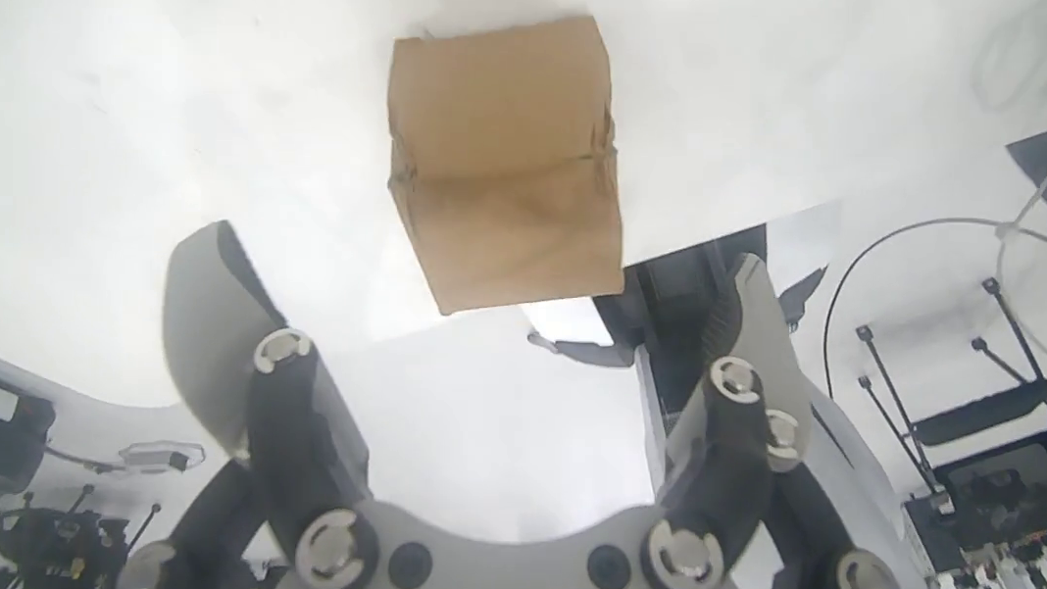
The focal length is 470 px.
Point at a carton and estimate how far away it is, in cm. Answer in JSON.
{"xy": [505, 168], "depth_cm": 14.6}
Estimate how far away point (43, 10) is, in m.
0.17
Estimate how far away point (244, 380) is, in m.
0.09
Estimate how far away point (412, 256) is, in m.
0.29
